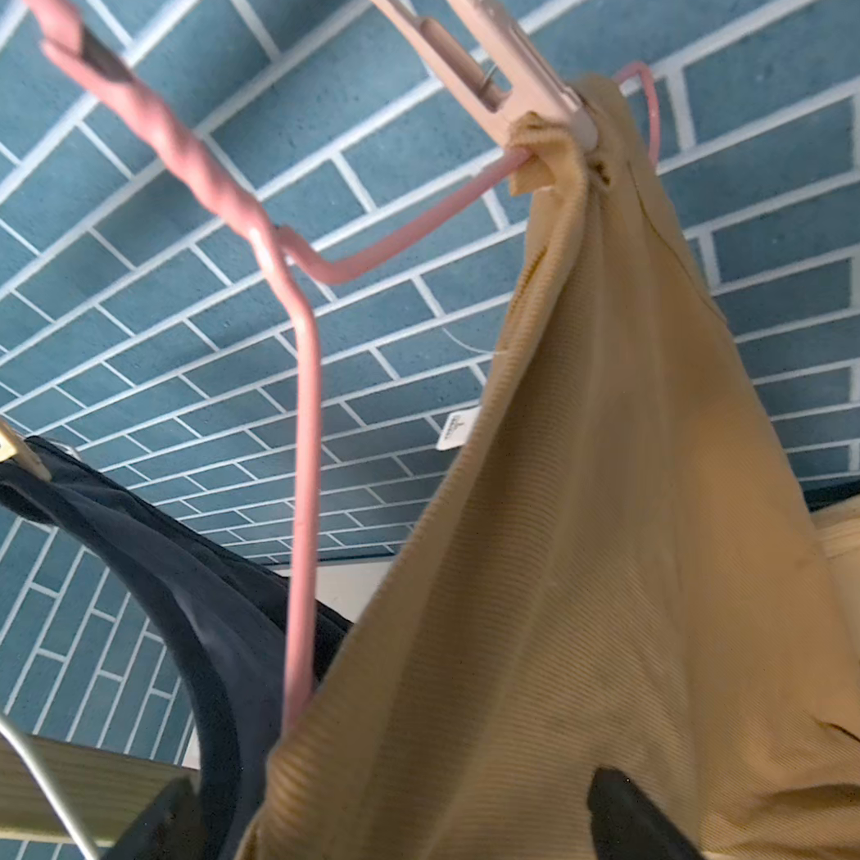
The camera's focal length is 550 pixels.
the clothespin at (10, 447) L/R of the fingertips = Left
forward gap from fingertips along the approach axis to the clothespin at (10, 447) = 216 mm
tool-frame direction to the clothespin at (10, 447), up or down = Down
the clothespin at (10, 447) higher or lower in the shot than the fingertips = Higher
